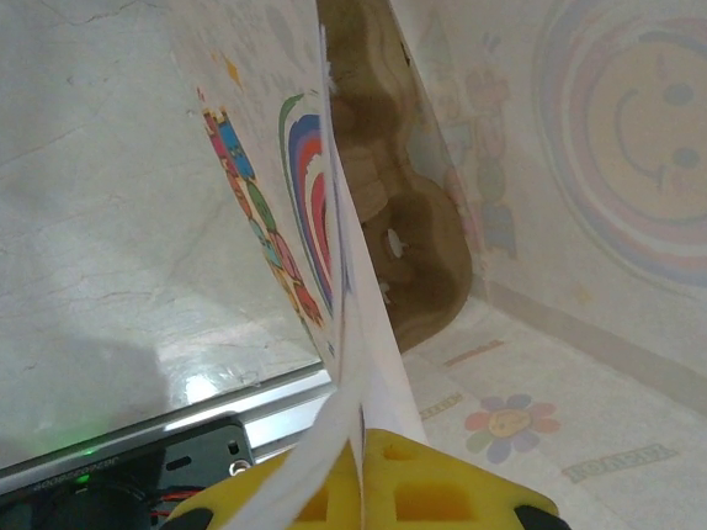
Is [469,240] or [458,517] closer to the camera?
[458,517]

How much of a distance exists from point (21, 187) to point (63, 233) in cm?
3.0

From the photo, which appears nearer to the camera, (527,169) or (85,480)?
(527,169)

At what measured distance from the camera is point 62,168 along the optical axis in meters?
0.260

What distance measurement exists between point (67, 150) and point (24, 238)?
5.3cm

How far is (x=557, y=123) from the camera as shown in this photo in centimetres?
22.0

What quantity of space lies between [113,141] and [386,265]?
0.174m

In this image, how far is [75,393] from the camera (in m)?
0.286

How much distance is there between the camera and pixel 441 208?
0.296 m

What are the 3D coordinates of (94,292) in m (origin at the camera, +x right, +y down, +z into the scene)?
(-0.149, 0.016, 0.278)

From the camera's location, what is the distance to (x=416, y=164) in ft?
0.994

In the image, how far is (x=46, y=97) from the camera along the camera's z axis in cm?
25.1

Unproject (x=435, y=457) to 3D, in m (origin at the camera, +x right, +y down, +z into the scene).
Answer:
(0.013, 0.031, 0.076)

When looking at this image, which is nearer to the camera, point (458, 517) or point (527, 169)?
point (458, 517)

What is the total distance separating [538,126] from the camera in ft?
0.751

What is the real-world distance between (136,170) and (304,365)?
0.533ft

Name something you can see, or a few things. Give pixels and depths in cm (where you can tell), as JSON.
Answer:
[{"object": "bag", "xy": [265, 197]}, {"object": "brown cup carrier", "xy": [400, 222], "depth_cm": 30.7}]

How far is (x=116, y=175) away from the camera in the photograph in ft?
0.885
